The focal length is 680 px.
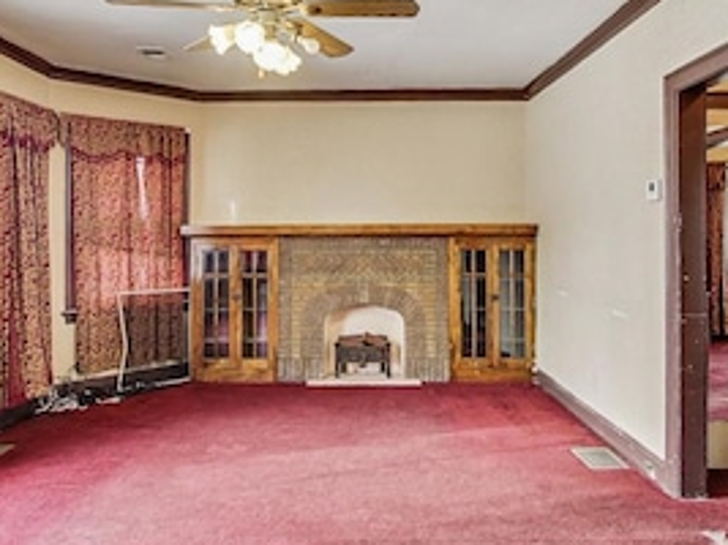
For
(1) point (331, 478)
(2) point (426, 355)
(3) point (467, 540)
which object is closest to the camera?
(3) point (467, 540)

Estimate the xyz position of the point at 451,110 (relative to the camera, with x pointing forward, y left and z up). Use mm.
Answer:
(6112, -779, 1482)

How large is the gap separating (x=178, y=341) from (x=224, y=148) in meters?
1.78

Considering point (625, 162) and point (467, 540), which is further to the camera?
point (625, 162)

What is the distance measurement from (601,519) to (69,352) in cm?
392

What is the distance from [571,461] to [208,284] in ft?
11.4

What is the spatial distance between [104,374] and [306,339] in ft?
5.54

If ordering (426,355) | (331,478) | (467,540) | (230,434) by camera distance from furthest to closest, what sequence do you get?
1. (426,355)
2. (230,434)
3. (331,478)
4. (467,540)

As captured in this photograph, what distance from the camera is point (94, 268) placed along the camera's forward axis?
5.25 metres

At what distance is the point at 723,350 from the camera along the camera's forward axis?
3.86 m

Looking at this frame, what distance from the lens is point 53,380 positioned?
16.3 ft

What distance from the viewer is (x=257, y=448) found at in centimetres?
416

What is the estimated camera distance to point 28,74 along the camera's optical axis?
478cm

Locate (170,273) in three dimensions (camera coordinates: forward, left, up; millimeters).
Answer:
(5845, 1684, 0)

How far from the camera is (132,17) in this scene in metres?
3.94

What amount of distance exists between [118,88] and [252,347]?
2.47 meters

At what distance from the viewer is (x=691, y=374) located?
3.34 m

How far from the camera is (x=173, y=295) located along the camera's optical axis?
5856 millimetres

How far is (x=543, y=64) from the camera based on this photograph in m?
5.18

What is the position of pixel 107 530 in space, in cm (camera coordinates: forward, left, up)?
(300, 113, -112)

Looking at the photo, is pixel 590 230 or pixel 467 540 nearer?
pixel 467 540

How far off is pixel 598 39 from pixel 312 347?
3.38 m

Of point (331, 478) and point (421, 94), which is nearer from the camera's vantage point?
point (331, 478)
